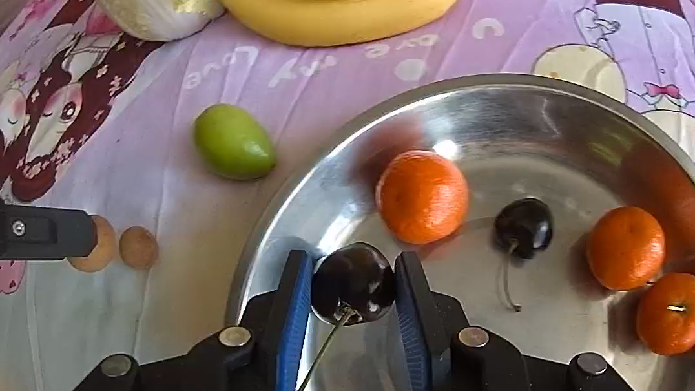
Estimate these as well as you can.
> A mislabeled point sits on the green mango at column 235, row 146 although it was supposed to mark the dark cherry at column 353, row 277. Is the mistake an offset to the left or right?
(A) right (B) left
B
> After swapping the green mango with the dark cherry at column 353, row 277, is the green mango on the left or right side of the dark cherry at column 353, row 277, as seen by the camera?
(A) right (B) left
A
> Would a gripper nudging the steel bowl at column 558, row 143 straight to the image's closest side edge push it right or left?
(A) left (B) right
B
> Scanning the photo bottom row first and moving up, which gets encountered earlier, the dark cherry at column 353, row 277 or the green mango?
(A) the green mango (B) the dark cherry
B
> If I poke the steel bowl at column 558, row 143 on its left side, will it slide toward the centre of the photo?
(A) yes (B) no
B
